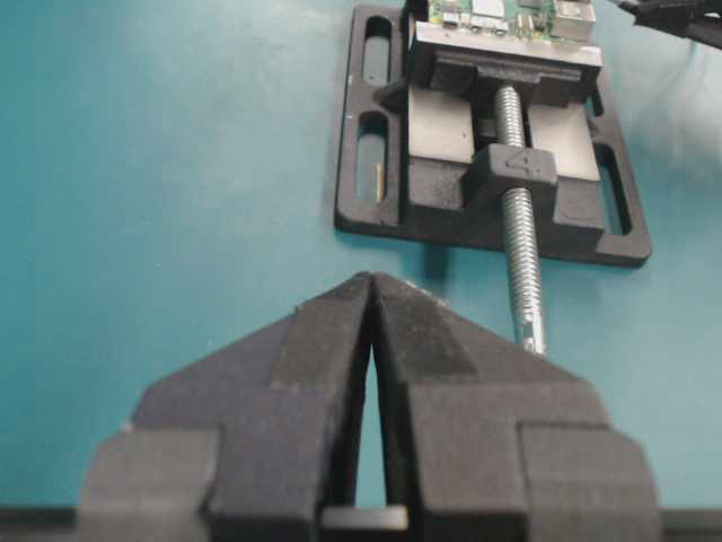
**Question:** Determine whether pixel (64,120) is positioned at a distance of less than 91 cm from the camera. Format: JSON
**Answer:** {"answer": true}

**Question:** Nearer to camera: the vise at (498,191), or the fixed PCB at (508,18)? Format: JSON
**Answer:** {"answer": "vise"}

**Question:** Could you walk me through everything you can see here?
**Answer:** Two dark gripper fingers reach in from the bottom of the view over a blue-green surface. Toward the upper right, a black vise with a long threaded screw holds a green circuit board that is cut off by the top edge. A dark object also pokes in at the top right corner.

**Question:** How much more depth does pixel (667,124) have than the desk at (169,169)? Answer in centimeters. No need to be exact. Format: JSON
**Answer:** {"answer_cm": 8}

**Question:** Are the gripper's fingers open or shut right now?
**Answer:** Closed, or very nearly so

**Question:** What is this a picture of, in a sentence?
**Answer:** A robot gripper's view of a black vise clamping a green circuit board on a blue-green work surface.

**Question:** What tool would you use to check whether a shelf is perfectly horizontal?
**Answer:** A spirit level

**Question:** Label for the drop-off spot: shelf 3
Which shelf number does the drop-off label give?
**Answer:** Shelf 3

